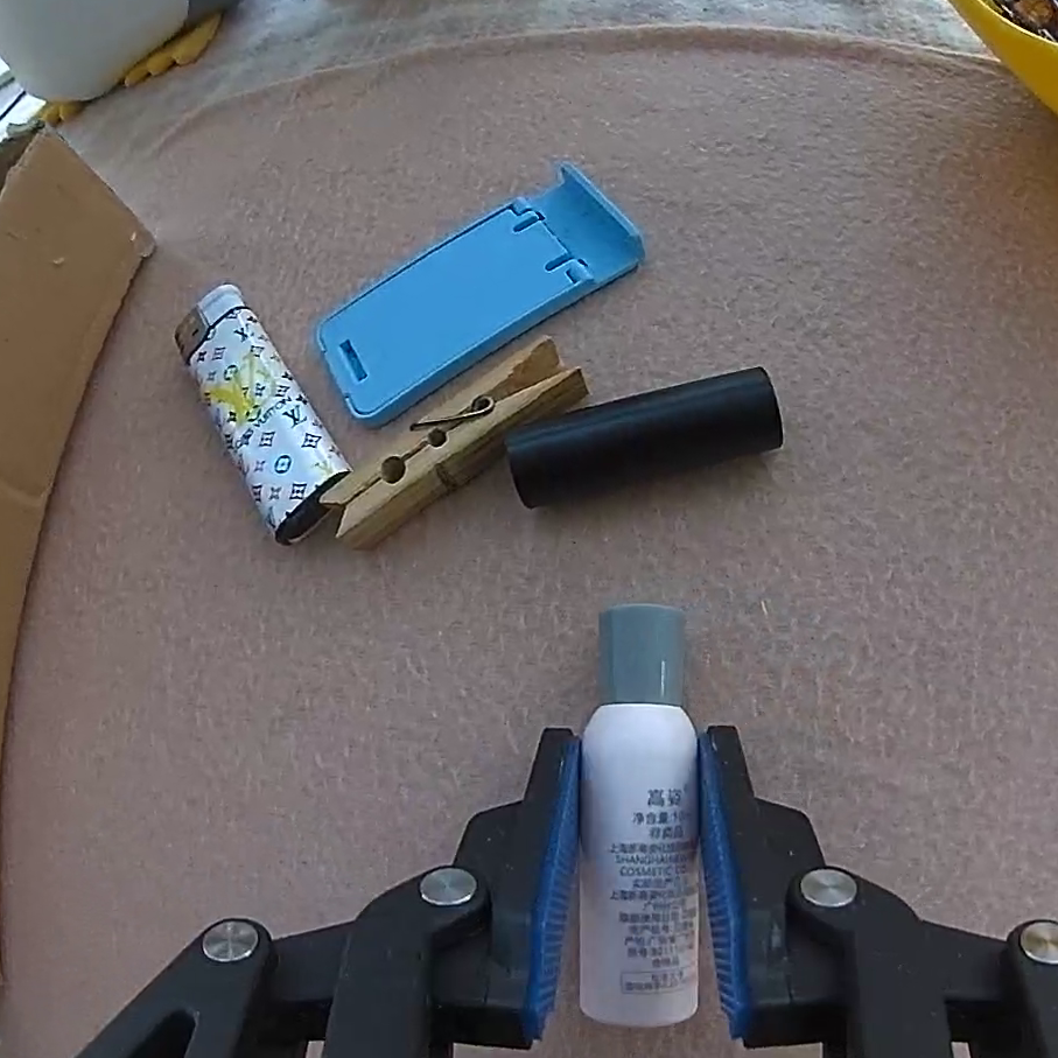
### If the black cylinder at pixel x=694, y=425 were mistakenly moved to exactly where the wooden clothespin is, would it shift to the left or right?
left

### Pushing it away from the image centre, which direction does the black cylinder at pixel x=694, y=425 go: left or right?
right

